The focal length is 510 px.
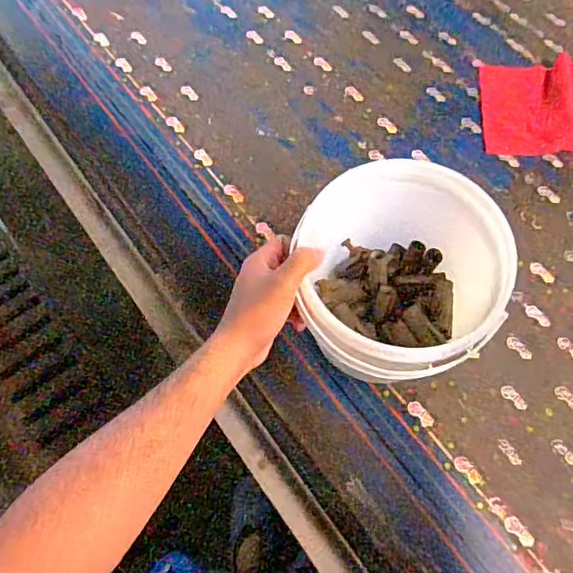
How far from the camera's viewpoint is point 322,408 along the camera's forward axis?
0.60 meters

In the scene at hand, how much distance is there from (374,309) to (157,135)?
42.5 cm

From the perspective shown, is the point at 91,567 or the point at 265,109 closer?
the point at 91,567

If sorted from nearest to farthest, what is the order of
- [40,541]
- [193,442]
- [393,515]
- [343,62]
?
[40,541]
[193,442]
[393,515]
[343,62]

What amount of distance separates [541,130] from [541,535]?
56.0cm

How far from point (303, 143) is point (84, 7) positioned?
49.0 cm

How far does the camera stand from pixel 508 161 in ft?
2.48

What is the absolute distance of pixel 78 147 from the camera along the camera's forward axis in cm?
76.0

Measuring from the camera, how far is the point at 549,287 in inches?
26.35

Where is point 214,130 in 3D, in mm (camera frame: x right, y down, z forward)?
(-108, -235, 775)

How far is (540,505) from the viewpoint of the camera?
56.2 cm

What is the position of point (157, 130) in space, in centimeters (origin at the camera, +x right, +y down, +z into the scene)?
(-19.4, -23.6, 77.5)

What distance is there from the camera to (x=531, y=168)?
75.0 cm

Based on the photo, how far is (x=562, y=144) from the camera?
0.77m

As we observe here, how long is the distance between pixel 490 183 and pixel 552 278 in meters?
0.16

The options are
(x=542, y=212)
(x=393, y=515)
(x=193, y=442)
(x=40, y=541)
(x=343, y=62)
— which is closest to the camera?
(x=40, y=541)

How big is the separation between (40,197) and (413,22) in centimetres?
68.4

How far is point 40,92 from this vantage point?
81.2 centimetres

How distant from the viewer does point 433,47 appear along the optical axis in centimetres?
84.4

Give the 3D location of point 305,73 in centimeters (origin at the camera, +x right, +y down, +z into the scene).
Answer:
(3.0, -33.6, 81.1)

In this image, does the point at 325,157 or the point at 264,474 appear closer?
the point at 264,474

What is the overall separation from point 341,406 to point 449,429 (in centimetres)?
12.6

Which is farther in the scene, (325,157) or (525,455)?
(325,157)
